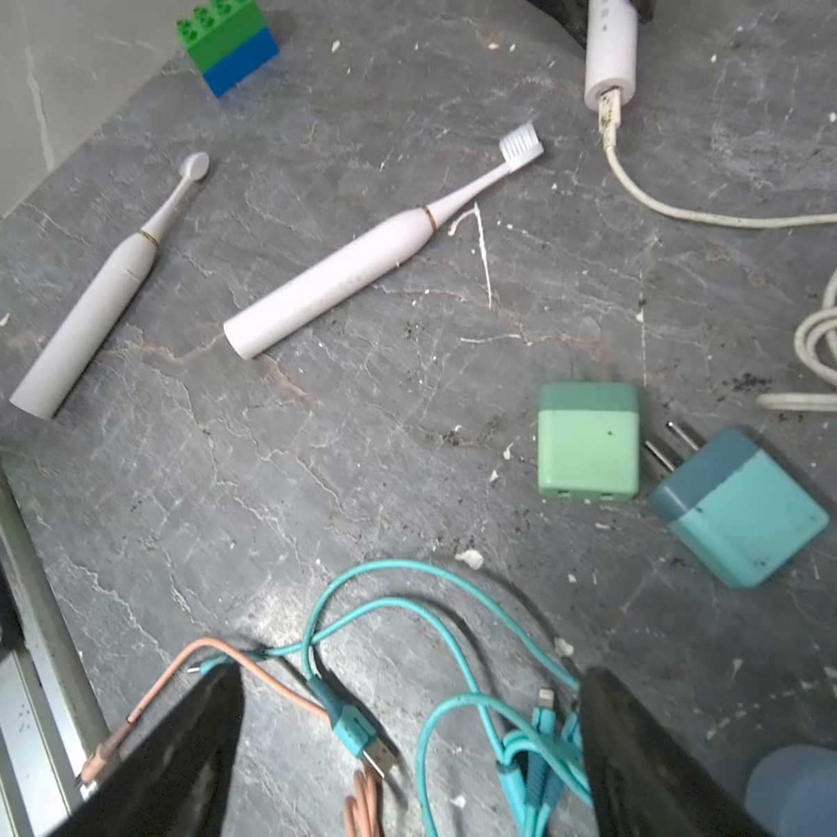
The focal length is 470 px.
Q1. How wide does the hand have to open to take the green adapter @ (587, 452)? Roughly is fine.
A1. 4 centimetres

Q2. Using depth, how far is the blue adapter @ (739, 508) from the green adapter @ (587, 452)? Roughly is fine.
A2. 6 centimetres

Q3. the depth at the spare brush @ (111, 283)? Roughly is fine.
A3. 32 centimetres

